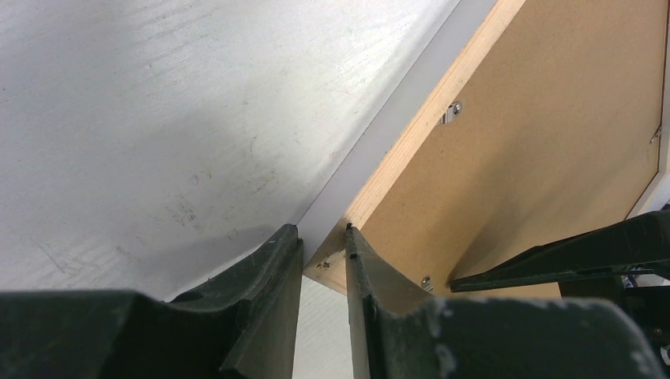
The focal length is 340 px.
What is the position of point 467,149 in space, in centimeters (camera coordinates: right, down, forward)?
(7.5, -2.5, 19.2)

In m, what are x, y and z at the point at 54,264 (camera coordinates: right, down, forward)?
(-0.089, 0.023, 0.107)

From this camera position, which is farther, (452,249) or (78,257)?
(452,249)

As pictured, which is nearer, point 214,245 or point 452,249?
point 214,245

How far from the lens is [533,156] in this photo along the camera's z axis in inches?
9.44

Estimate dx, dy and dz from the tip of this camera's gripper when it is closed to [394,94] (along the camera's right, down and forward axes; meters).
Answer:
(0.033, -0.062, 0.007)

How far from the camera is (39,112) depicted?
0.301ft

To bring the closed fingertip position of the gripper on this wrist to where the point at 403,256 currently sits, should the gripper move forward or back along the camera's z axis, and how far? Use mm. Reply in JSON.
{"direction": "forward", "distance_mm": 45}

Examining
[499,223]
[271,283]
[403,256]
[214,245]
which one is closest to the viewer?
[271,283]

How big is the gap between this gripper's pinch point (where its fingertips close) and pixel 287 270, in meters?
0.046

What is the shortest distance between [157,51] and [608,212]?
0.490 meters

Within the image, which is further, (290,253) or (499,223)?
(499,223)

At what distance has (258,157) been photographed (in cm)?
13.3

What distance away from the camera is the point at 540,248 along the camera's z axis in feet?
0.706

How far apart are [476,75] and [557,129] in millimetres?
116

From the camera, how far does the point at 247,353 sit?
0.062m

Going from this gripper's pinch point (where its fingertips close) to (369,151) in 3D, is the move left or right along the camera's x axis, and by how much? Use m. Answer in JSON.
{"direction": "right", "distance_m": 0.021}

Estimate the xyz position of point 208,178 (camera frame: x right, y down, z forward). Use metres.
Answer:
(-0.046, -0.006, 0.125)

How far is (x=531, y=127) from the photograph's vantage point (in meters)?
0.222

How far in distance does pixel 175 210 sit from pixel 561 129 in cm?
26.2

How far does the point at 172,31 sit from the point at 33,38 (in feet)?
0.110

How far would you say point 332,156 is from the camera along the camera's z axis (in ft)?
0.503

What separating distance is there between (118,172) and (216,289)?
0.191 feet

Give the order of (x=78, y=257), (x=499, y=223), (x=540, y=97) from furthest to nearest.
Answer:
(x=499, y=223), (x=540, y=97), (x=78, y=257)

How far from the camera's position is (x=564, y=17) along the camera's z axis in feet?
0.654

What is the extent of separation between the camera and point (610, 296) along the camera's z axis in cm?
19.8

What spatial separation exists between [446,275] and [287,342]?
156 mm
